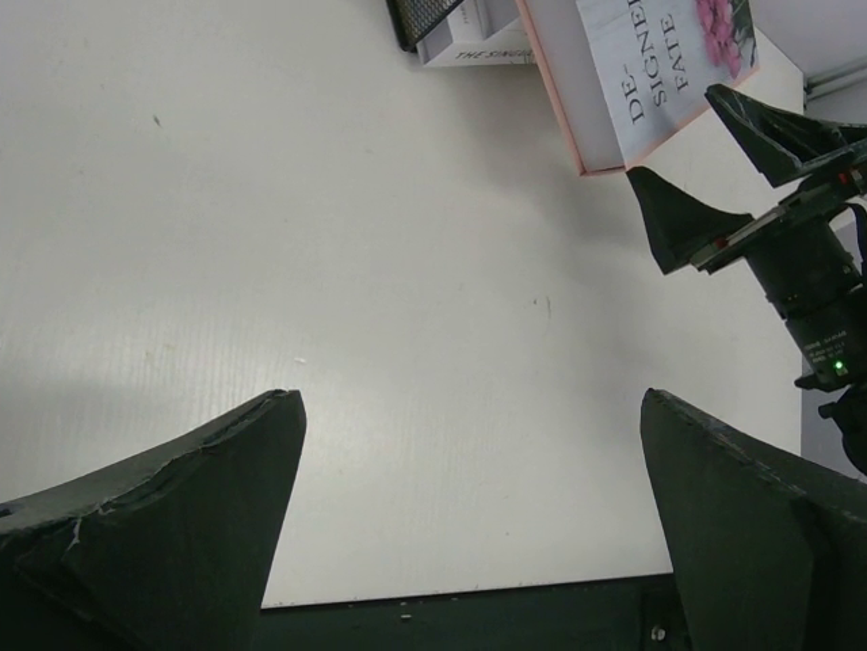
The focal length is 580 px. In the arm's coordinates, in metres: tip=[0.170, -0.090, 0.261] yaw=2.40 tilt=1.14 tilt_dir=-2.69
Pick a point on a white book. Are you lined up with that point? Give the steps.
White book: at (482, 44)
Going straight down, the gripper lands at: (209, 410)
Error right in the image ≈ 0.151 m
Error up in the image ≈ 0.259 m
Image right, in the arm's axes = (cos(yaw), sin(yaw)) = (cos(2.40), sin(2.40)) = (-0.737, 0.675)
Image up, in the arm's axes = (-sin(yaw), cos(yaw)) = (-0.675, -0.737)
Move = error right * image right + error up * image up = 0.151 * (-0.737, 0.675) + 0.259 * (-0.675, -0.737) = (-0.286, -0.089) m
Target = tip + move = (0.170, -0.090) + (-0.286, -0.089) = (-0.116, -0.179) m
Distance to move = sqrt((-0.286)^2 + (-0.089)^2) = 0.300 m
Lined up (within 0.02 m)? 0.300 >= 0.02, so no
